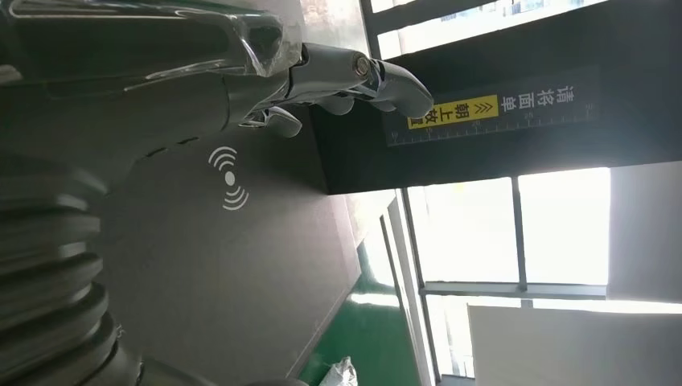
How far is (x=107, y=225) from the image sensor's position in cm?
16.4
